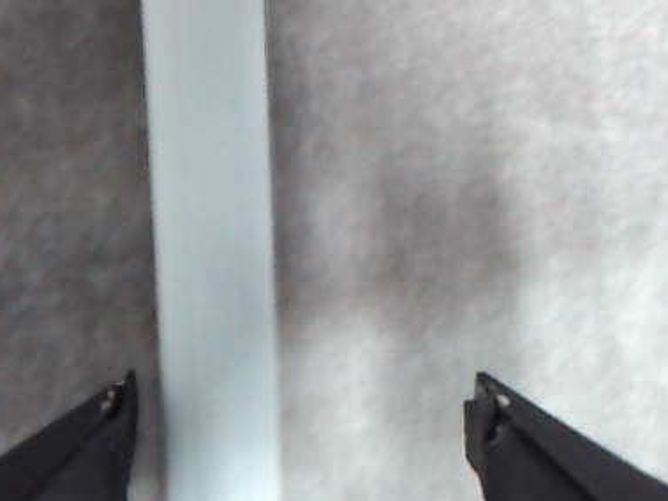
(1) Which one's further back, the surface at (522, 138) or the surface at (238, 198)?
A) the surface at (522, 138) B) the surface at (238, 198)
Solution: A
(2) Find the distance between the surface at (214, 90) and the camera.
A) 121 millimeters B) 240 millimeters
Solution: A
(3) What's the range from the camera to the surface at (497, 329)?
A) 159 millimeters B) 749 millimeters C) 447 millimeters D) 266 millimeters
Solution: A
(4) what is distance of the surface at (73, 89) to the camera
A) 130 millimeters B) 80 millimeters C) 344 millimeters D) 211 millimeters
Solution: A
(5) What distance is the surface at (168, 251) from the camera at?
A) 84 millimeters B) 123 millimeters
Solution: B
(6) Say how far the surface at (166, 353) is from the surface at (522, 138).
A) 333 millimeters B) 83 millimeters C) 166 millimeters
Solution: B
(7) Range to the surface at (166, 353)?
A) 125 millimeters B) 64 millimeters
Solution: A
